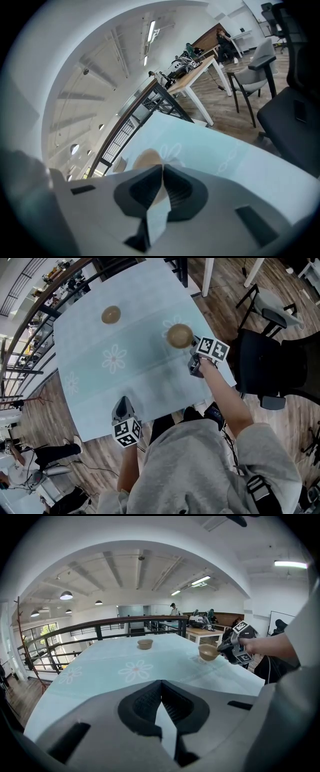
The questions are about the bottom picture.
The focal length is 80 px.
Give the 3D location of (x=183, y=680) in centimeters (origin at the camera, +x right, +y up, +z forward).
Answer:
(9.1, -14.2, 27.2)

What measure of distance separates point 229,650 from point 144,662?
417 mm

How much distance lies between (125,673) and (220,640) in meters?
1.830

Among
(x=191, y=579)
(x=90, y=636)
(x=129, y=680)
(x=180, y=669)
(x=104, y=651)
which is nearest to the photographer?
(x=129, y=680)

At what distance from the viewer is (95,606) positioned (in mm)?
4366

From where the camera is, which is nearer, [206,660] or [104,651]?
[206,660]

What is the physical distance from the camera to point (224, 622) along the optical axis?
338.4 centimetres

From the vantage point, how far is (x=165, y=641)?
2.354 feet

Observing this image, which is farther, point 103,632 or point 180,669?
point 103,632

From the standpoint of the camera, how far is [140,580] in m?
4.001

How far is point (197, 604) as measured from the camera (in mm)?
4846

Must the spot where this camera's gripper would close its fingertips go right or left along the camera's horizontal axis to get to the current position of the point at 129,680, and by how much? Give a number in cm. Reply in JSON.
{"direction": "left", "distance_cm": 12.7}

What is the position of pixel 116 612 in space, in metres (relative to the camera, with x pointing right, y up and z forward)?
(-3.316, 2.435, 5.118)

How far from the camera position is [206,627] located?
1.438 metres

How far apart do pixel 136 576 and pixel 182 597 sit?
4312 mm

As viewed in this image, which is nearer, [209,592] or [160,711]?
[160,711]

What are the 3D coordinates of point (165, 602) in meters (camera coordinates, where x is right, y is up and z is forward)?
(0.488, 3.480, 5.929)

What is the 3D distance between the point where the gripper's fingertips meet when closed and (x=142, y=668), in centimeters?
25.5

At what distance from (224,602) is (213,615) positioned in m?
1.009

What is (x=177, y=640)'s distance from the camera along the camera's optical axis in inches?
29.22

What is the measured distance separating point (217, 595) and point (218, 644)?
401.8 centimetres

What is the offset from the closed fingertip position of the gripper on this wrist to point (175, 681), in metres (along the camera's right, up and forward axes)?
(0.052, -0.088, 0.160)

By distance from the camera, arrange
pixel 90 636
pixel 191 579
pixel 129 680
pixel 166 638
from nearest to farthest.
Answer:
pixel 129 680
pixel 166 638
pixel 191 579
pixel 90 636

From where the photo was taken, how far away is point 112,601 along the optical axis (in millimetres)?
4706

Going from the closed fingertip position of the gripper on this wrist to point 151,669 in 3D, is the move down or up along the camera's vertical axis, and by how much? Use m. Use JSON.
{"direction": "down", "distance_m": 0.064}

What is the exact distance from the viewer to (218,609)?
3539 millimetres

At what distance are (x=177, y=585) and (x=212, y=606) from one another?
2818 millimetres
